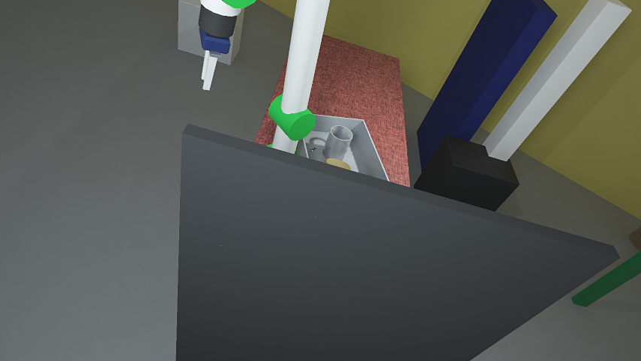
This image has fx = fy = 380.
farther from camera: pixel <599, 23> or the mug @ <336, 144>?
pixel <599, 23>
Am I right that pixel <295, 85> is closer to the camera than pixel <519, 112>, or not?
Yes.
Tell me if pixel <375, 163> is beyond 3 m from the camera.
No.
What distance is there between pixel <354, 169> and the mug @ <336, 144>? (in m) Leave out the unit.
0.12
Work out how far pixel <157, 305> is from the camera's viewpoint. (in m) Leave out the unit.
1.71
